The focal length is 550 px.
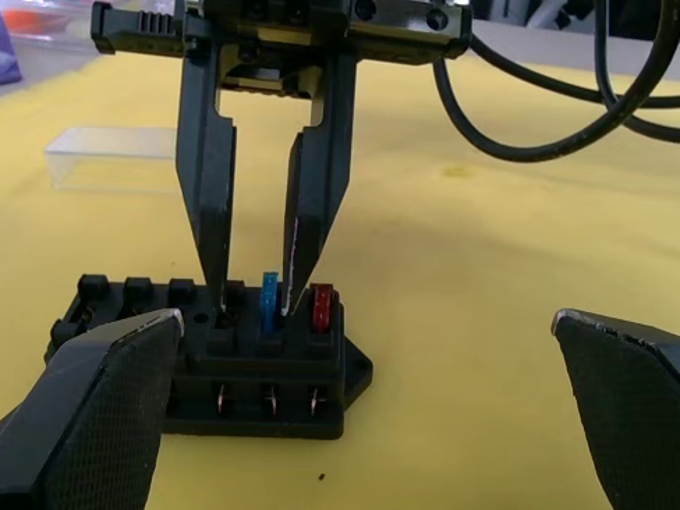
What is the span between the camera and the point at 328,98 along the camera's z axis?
0.156m

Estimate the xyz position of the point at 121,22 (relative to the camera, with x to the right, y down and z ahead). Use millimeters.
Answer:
(-64, -68, 160)

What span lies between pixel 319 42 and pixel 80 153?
0.646ft

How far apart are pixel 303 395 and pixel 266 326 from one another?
0.024 meters

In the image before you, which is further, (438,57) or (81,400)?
(438,57)

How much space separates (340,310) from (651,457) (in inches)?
4.56

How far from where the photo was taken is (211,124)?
0.486 ft

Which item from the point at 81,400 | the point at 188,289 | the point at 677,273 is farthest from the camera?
the point at 677,273

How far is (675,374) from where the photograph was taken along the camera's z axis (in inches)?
2.82

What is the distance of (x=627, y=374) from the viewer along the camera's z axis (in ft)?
0.266

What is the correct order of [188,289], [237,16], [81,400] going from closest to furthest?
[81,400]
[237,16]
[188,289]

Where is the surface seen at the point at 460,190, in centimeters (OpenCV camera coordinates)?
(6.6, -3.6, 30.9)

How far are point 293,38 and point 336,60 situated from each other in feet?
0.049

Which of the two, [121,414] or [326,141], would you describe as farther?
[326,141]

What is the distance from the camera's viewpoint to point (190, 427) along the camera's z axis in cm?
16.7

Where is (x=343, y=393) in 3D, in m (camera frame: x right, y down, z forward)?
(0.001, 0.042, 0.168)

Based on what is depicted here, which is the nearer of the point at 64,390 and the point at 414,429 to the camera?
the point at 64,390

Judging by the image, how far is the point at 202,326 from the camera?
172 millimetres

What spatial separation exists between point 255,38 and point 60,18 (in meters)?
0.524

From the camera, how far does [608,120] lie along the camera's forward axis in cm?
18.4

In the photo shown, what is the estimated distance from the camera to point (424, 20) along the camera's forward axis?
6.07 inches

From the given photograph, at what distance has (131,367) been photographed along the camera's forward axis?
76mm

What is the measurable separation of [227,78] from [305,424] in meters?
0.109
